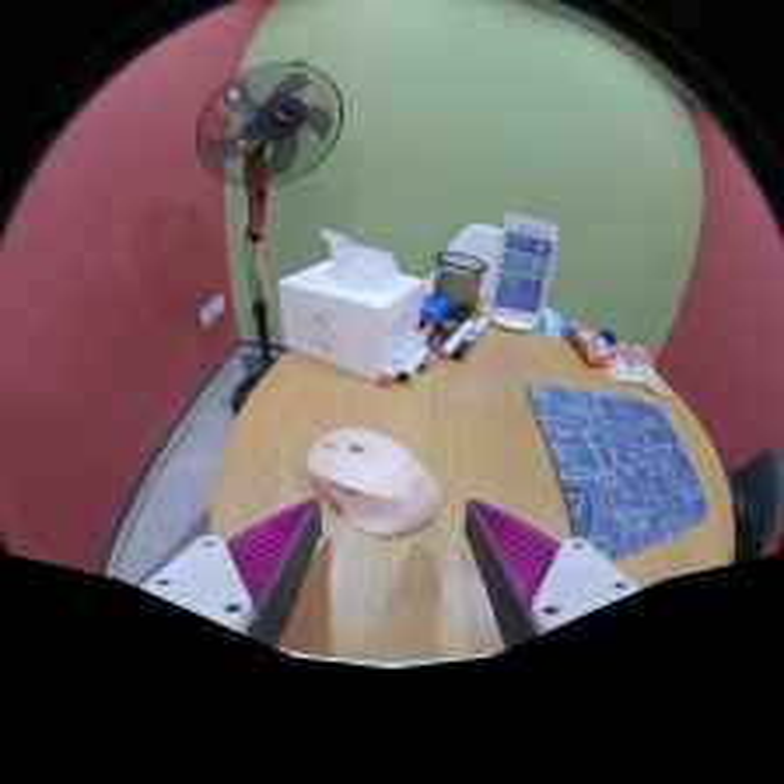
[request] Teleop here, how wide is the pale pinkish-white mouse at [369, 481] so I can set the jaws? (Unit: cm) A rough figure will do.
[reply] Close to 7 centimetres.
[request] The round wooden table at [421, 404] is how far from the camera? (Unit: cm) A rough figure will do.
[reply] It's roughly 33 centimetres from the lens.
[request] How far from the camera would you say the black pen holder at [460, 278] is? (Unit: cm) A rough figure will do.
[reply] Depth: 45 centimetres.
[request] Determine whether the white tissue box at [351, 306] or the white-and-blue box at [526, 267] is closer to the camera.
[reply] The white tissue box is closer.
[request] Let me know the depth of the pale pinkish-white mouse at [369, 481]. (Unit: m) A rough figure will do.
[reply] Around 0.21 metres.
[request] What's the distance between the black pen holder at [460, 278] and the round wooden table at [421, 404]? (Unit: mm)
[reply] Just about 236 millimetres.
